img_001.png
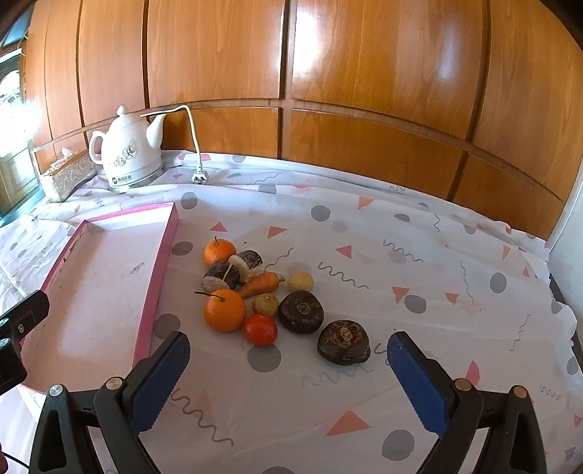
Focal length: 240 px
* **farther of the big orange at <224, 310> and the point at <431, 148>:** the point at <431, 148>
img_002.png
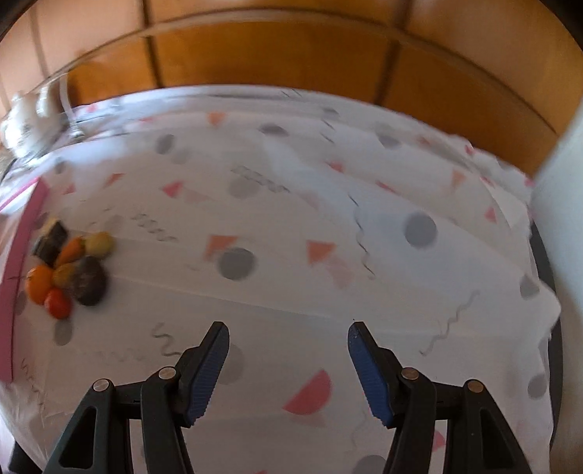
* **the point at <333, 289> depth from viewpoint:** 18.4 centimeters
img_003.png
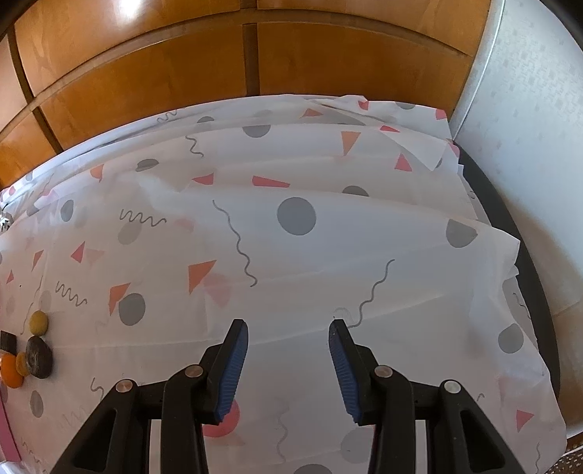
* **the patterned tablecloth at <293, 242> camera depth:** 19.5 centimeters
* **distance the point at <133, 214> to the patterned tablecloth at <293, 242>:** 17.9 centimeters
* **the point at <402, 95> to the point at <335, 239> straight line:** 33.3 centimeters
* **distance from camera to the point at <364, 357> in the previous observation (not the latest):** 8.6 centimeters
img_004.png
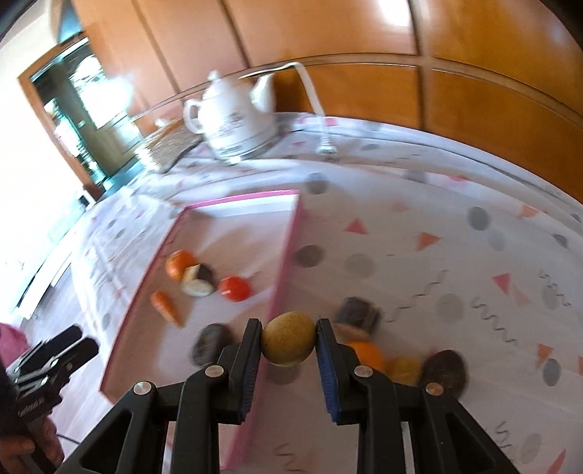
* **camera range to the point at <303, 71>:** 33.4 centimeters
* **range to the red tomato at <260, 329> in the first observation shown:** 19.8 centimeters
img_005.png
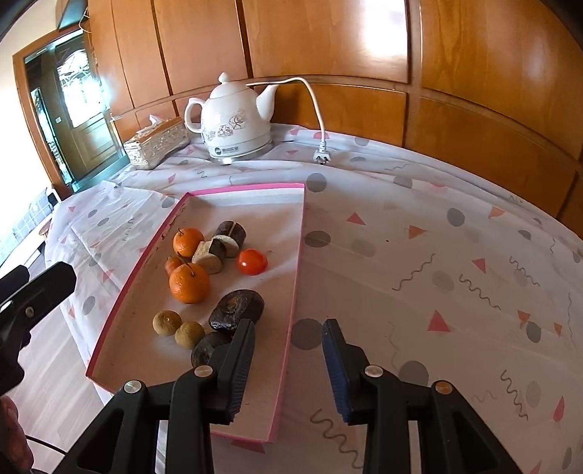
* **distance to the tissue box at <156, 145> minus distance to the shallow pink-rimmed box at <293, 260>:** 30.3 centimeters
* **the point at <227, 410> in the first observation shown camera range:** 15.0 centimeters
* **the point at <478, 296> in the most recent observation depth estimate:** 21.0 centimeters
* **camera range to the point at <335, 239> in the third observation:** 18.7 centimeters
